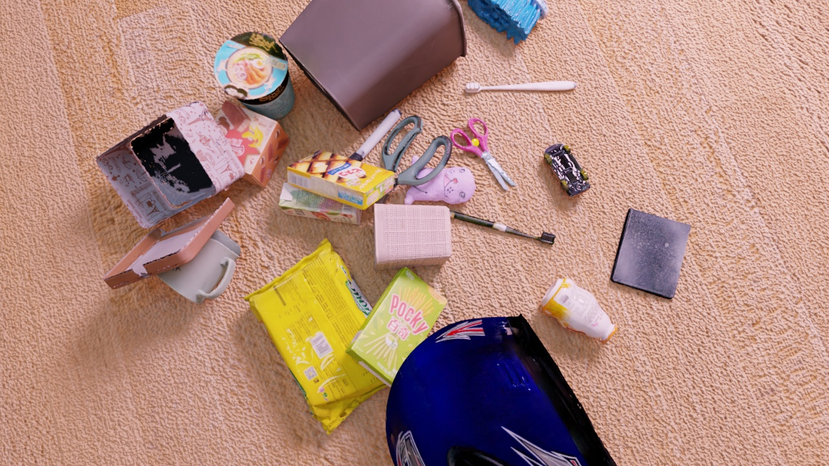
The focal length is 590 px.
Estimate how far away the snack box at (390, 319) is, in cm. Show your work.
Opposite edges: (428, 284), (366, 369)
Physical span across the view ~ 15.1 cm
Span in pixels = sqrt((428 - 366)**2 + (369 - 284)**2) = 105 px
Distance = focal length * physical span / span in pixels = 590 * 15.1 / 105 = 84.8 cm
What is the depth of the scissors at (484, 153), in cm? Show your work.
Opposite edges: (470, 118), (506, 191)
Physical span across the view ~ 12.9 cm
Span in pixels = sqrt((506 - 470)**2 + (191 - 118)**2) = 81 px
Distance = focal length * physical span / span in pixels = 590 * 12.9 / 81 = 94.0 cm
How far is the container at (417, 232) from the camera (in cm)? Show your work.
Opposite edges: (373, 235), (451, 235)
Physical span across the view ~ 11.5 cm
Span in pixels = 451 - 373 = 78 px
Distance = focal length * physical span / span in pixels = 590 * 11.5 / 78 = 87.0 cm
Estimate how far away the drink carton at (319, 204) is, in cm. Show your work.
Opposite edges: (279, 195), (359, 224)
Physical span across the view ~ 13.2 cm
Span in pixels = sqrt((359 - 279)**2 + (224 - 195)**2) = 85 px
Distance = focal length * physical span / span in pixels = 590 * 13.2 / 85 = 91.6 cm
